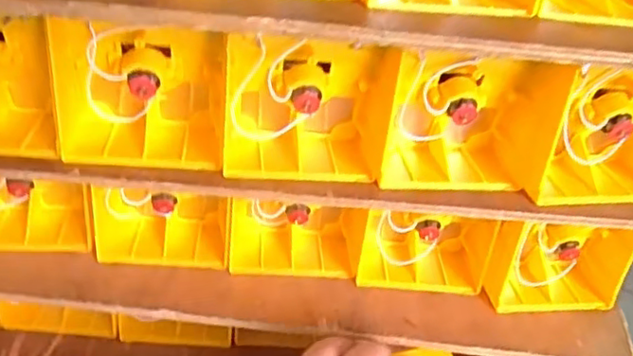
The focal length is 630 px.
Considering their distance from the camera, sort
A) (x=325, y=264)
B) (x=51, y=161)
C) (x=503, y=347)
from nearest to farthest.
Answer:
(x=51, y=161), (x=503, y=347), (x=325, y=264)

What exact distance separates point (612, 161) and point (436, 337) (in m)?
0.147

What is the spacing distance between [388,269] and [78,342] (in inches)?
9.20

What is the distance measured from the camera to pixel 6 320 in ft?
1.520

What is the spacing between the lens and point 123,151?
0.330 m

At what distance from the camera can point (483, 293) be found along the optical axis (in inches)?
16.15

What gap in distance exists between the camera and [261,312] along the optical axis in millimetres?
378

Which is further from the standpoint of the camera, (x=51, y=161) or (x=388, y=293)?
(x=388, y=293)

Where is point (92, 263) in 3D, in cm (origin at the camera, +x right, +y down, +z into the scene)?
(-14.1, 5.4, 39.5)

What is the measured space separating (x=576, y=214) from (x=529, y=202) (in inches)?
0.96

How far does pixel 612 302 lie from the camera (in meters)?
0.412

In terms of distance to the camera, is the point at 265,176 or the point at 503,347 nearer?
the point at 265,176

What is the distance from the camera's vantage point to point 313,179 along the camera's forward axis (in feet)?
1.086

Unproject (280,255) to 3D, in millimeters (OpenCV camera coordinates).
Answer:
(-24, 51, 418)

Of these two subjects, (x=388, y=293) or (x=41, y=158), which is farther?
(x=388, y=293)

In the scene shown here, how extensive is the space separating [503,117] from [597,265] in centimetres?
13.8

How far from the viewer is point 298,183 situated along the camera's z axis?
0.326 metres

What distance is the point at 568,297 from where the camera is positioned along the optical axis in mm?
416

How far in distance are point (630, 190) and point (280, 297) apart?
0.699ft

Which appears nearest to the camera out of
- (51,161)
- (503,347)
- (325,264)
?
(51,161)

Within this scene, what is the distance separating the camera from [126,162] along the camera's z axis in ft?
1.072

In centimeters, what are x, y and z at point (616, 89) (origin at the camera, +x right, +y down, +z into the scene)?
(15.6, -4.6, 32.8)

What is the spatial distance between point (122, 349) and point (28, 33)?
243 mm
